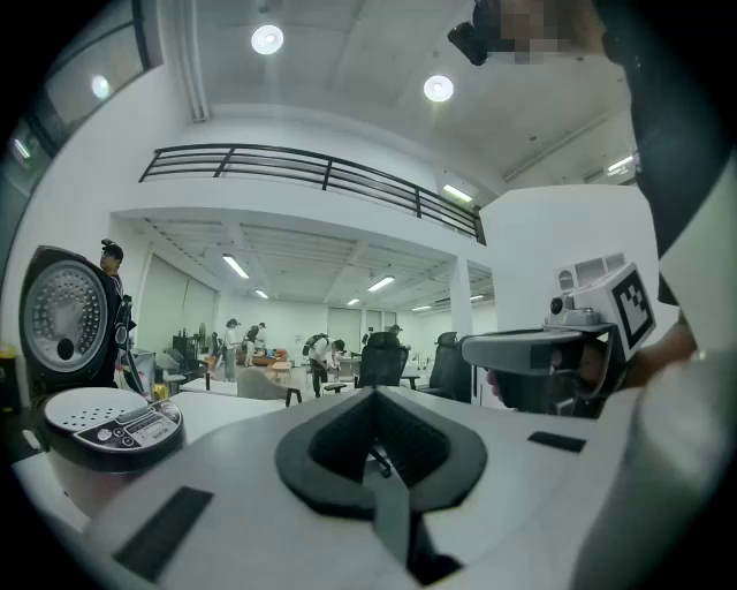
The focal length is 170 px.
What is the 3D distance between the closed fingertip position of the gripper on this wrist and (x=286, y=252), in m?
3.462

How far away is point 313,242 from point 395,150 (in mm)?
2570

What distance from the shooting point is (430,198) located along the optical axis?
115.08 inches

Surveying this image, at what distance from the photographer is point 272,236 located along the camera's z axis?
2490mm

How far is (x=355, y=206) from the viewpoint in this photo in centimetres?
198.4

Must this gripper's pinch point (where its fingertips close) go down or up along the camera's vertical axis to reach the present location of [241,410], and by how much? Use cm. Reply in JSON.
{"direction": "down", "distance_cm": 45.5}

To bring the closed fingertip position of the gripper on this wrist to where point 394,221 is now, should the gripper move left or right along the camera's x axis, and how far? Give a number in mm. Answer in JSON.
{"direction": "right", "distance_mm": 284}

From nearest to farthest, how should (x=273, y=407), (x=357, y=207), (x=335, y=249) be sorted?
1. (x=273, y=407)
2. (x=357, y=207)
3. (x=335, y=249)

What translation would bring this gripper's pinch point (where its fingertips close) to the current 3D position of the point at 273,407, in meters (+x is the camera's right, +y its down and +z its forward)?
(-0.490, 0.479, 0.597)

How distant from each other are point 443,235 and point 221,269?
508.1 cm

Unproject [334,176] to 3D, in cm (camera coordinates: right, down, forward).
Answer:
(-53.1, -172.9, 215.0)

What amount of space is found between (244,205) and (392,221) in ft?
5.777

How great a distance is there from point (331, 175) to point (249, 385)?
2.645 meters

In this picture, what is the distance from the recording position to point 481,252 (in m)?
2.821

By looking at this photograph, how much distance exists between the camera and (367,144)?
8.819 ft

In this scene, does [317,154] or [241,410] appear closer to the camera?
[241,410]

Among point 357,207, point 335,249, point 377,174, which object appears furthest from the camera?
point 335,249

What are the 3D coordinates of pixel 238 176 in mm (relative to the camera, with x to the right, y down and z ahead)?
(-1769, -1625, 1702)

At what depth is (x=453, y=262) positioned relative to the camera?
2735 millimetres

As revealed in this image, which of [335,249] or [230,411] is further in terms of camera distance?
[335,249]

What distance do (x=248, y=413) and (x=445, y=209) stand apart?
3.715 meters

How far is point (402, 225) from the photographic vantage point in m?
2.204

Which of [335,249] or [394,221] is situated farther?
[335,249]

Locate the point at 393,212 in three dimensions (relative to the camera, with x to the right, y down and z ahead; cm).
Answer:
(28.3, -115.2, 218.0)

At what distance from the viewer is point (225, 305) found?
15.458 feet

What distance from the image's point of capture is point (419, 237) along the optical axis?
2286mm

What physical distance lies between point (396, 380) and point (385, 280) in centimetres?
230.7
